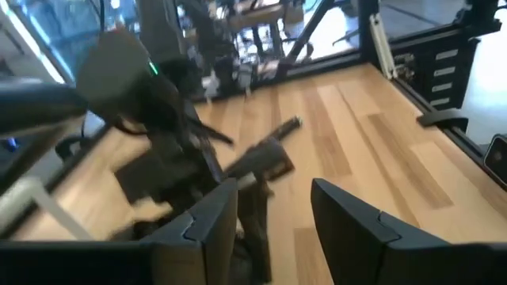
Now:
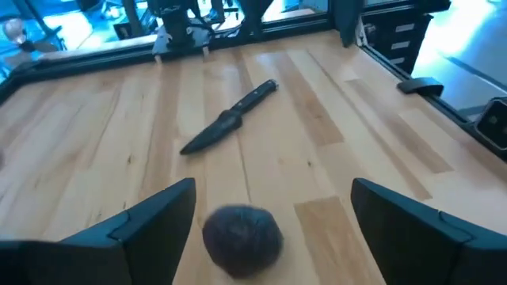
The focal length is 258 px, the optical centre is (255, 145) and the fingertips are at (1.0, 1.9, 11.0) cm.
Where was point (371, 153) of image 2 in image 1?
[375, 185]
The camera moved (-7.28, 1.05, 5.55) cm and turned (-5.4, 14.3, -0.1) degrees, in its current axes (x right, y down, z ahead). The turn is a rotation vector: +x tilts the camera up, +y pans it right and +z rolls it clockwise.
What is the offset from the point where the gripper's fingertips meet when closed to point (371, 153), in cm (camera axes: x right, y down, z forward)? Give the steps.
Same point in image 1: (375, 185)
Lens distortion: small
With the camera's turn undone = (375, 185) rotated by (5.4, -14.3, 0.1) degrees = (303, 158)
Disparity in x = 303 - 371 = -68 px
Pixels from centre = 303 - 255 = 48 px
Depth = (focal length · move right - pixels from centre · move ahead) / disparity = (258 · (-7.28) - 48 · 5.55) / (-68) = (-1878.24 - 266.4) / (-68) = -2144.64 / (-68) = 31.5 cm
Right of the camera ≈ 14.4 cm
Down from the camera ≈ 1.0 cm
From the fingertips = (right, down, depth) - fingertips = (14.4, 1.0, 31.5) - (1.0, 1.9, 11.0) = (13.4, -0.9, 20.5) cm
If I closed now, would that point be between the fingertips? no
